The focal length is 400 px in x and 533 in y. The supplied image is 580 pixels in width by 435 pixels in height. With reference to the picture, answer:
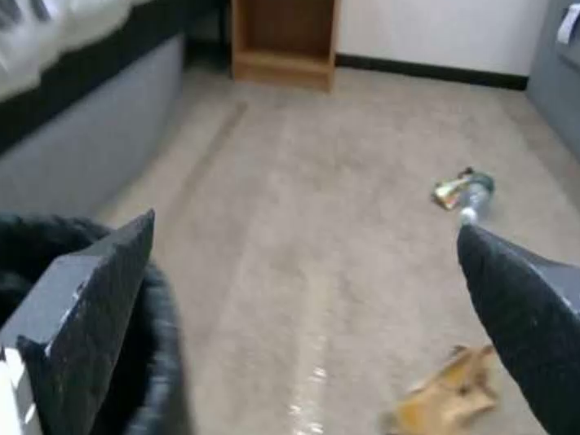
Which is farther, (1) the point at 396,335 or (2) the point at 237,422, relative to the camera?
(1) the point at 396,335

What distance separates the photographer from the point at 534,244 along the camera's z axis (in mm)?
922

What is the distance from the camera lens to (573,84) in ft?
4.337

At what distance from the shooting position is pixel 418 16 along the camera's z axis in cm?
173.5

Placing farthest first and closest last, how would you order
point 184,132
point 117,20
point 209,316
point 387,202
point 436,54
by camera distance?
point 436,54
point 184,132
point 387,202
point 117,20
point 209,316

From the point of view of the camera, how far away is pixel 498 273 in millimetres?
117

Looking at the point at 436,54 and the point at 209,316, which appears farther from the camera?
the point at 436,54

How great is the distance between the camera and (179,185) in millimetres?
987

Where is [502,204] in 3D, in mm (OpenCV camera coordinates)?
(546, -26, 1049)

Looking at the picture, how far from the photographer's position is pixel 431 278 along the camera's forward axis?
808 millimetres

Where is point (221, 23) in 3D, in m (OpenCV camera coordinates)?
(-0.302, -0.640, 1.755)

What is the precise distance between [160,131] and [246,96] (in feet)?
1.428

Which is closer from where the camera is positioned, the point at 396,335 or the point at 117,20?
the point at 396,335

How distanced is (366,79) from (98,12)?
1237 mm

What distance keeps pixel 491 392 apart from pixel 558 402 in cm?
59.0

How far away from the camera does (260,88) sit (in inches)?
61.25

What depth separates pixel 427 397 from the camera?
545 millimetres

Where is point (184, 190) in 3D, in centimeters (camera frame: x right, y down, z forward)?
(-26.0, -5.1, 97.6)

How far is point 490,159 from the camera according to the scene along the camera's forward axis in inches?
48.53

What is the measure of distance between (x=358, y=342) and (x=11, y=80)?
0.605 m

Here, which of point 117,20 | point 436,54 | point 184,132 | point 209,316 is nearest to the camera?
point 209,316

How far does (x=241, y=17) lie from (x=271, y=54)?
15.7 cm

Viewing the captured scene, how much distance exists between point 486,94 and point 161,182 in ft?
4.505
